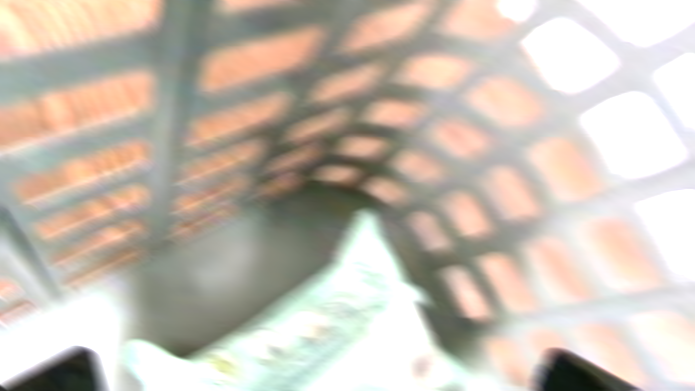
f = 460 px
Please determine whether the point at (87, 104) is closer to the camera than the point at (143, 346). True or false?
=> True
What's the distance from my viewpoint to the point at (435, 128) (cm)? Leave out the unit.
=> 17.4
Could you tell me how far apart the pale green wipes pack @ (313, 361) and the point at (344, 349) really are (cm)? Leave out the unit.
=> 1.3
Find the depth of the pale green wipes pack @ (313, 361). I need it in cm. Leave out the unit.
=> 16.6
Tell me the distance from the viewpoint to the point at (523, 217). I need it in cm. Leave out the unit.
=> 17.7
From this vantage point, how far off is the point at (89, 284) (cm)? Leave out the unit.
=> 14.8
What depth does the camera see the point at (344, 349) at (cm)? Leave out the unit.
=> 17.3
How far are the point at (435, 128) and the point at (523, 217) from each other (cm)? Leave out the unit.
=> 4.7
